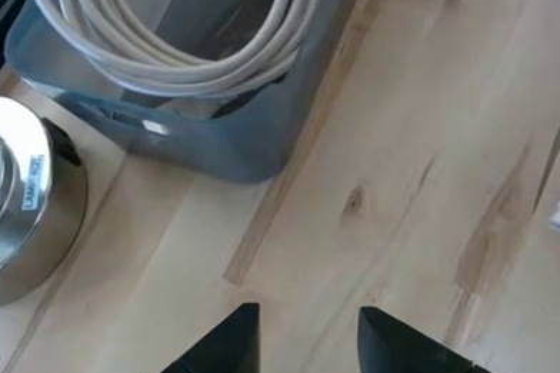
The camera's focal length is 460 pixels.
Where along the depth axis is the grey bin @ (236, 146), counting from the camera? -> 0.223 m
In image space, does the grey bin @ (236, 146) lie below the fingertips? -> No
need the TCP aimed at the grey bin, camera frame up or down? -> Up
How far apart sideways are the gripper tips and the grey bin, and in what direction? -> 0.025 m left
